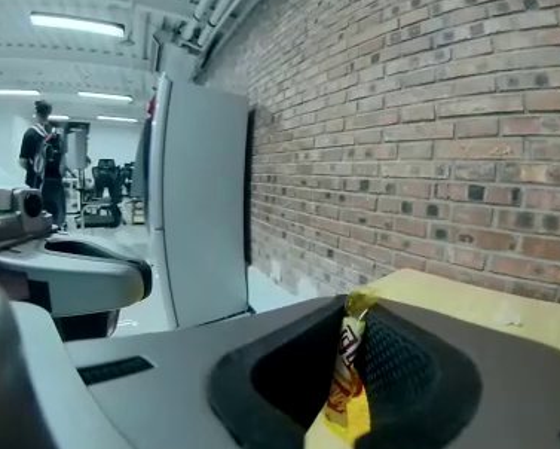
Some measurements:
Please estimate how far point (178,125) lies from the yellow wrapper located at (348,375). 1.42 metres
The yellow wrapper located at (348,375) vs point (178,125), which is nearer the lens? the yellow wrapper located at (348,375)
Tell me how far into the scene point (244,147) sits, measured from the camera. 1.47 metres
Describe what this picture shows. A gripper with dark jaws holds a shiny, crinkled package near a wall, with a tall pale cabinet-like unit and a person further back in the room.
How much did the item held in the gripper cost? Can't tell from the photo.
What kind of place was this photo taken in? It is an indoor room like a workshop or lab, with a brick wall and bright ceiling lights.
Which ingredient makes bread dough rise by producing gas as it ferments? Yeast.
